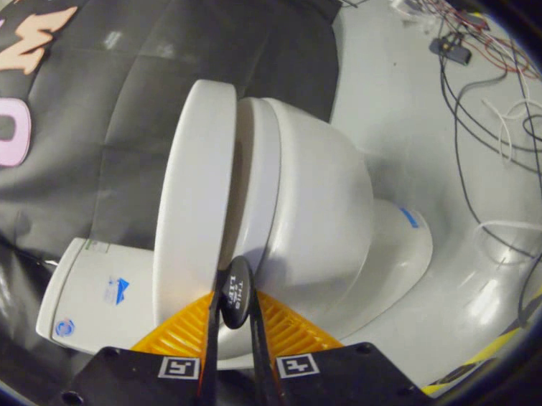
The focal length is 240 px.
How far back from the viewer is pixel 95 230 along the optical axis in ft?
2.006

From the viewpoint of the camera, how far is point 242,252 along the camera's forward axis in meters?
0.136

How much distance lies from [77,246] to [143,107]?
1.487 feet

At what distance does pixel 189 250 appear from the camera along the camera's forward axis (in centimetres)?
12.1

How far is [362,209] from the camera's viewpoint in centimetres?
17.4

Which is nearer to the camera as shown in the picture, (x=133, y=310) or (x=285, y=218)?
(x=285, y=218)

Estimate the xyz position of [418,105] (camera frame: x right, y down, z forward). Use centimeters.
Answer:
(33.5, -24.1, 39.9)

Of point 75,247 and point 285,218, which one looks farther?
point 75,247

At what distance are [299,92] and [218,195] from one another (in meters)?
0.662

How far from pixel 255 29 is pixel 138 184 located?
0.655 metres

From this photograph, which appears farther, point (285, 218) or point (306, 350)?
point (285, 218)

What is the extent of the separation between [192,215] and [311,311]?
13.6cm

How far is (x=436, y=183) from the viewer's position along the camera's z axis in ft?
1.179

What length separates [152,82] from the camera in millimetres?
497

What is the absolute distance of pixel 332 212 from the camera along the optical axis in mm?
157

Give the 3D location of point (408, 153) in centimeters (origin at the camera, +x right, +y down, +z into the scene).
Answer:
(29.6, -11.7, 42.9)

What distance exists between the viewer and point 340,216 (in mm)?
161
